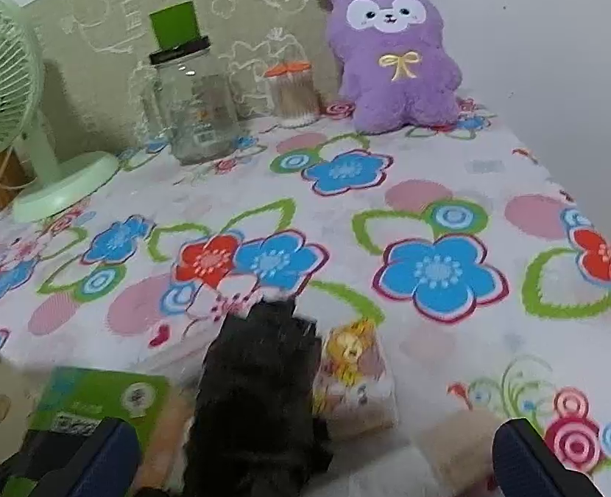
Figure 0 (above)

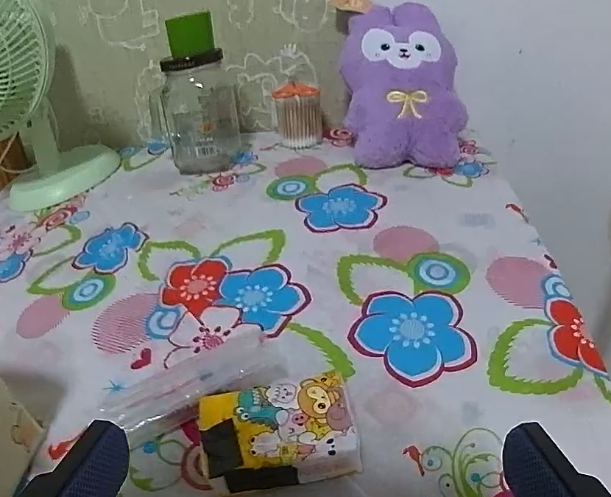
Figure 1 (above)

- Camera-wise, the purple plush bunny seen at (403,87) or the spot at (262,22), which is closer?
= purple plush bunny seen at (403,87)
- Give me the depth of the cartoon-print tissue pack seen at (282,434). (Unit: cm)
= 20.0
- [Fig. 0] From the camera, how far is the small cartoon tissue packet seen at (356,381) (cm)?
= 18.3
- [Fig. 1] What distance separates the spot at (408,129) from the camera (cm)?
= 46.9
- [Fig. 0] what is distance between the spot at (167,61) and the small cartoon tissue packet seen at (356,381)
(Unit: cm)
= 41.5
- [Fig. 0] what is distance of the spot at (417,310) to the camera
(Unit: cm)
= 24.8
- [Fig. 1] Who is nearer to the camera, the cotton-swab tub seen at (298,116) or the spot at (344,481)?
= spot at (344,481)
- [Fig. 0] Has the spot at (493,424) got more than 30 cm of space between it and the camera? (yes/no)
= No
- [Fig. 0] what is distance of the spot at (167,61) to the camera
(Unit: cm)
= 45.4
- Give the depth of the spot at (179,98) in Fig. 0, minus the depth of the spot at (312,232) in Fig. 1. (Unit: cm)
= 8.7
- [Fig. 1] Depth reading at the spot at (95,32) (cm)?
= 56.9
